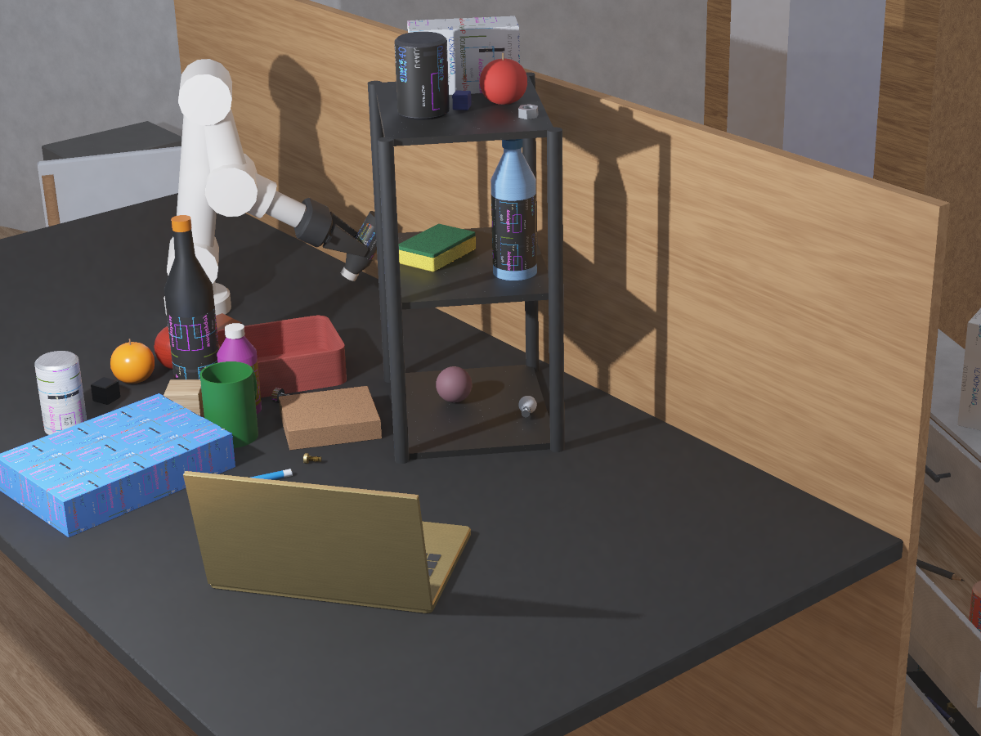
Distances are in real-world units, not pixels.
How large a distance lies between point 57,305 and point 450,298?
986mm

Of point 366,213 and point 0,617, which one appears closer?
point 366,213

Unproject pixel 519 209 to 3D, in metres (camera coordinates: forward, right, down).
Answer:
(2.541, 0.042, -0.228)

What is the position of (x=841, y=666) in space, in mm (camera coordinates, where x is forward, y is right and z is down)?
(2562, 511, 433)

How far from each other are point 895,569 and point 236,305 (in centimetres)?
132.6

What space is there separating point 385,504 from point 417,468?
45.2cm

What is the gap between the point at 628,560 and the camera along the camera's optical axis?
2360mm

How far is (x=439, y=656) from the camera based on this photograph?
7.119ft

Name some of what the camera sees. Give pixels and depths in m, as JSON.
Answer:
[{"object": "cube", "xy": [461, 100], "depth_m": 2.523}]

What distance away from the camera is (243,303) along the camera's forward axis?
318.4 cm

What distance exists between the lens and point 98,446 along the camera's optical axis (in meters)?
2.569

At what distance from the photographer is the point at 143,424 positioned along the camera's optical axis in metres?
2.632

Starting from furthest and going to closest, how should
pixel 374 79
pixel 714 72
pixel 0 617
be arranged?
pixel 714 72
pixel 0 617
pixel 374 79

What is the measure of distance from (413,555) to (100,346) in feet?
3.438

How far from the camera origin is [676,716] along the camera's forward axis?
292.3 centimetres

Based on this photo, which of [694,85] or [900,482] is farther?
[694,85]

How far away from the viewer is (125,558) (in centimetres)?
239.7

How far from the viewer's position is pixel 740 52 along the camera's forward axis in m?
3.495
